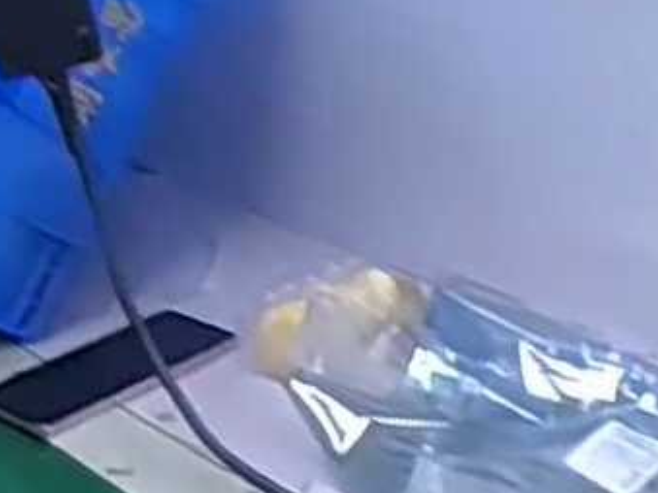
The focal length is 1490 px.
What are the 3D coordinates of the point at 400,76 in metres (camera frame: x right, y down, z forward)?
(0.053, -0.124, 1.105)

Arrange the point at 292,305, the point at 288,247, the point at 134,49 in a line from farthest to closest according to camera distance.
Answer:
the point at 288,247, the point at 134,49, the point at 292,305

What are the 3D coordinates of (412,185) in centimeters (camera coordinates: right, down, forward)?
(6.3, -4.6, 113.2)

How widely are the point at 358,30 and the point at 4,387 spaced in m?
0.370

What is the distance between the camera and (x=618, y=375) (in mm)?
804

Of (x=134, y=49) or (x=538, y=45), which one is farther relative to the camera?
(x=538, y=45)

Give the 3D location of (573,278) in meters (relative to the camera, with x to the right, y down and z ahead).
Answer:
(0.194, 0.025, 1.178)

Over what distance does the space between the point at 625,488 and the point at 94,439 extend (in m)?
0.292

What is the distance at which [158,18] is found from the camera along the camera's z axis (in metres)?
0.965

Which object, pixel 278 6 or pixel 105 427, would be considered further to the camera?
pixel 278 6

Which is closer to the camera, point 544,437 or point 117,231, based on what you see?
point 544,437

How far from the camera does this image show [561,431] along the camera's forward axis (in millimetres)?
789

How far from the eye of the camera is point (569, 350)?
820 mm

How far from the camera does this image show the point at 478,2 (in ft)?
3.634

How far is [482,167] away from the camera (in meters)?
1.148

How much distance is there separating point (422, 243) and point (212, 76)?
0.229m

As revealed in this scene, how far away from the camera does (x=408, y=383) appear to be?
86.4 centimetres

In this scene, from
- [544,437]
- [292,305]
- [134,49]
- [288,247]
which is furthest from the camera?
[288,247]

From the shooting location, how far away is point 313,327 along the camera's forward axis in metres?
0.831

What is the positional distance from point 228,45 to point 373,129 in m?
0.145

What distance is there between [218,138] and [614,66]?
32.0 centimetres

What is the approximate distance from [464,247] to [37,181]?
36.5 cm

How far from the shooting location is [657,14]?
113.1 centimetres
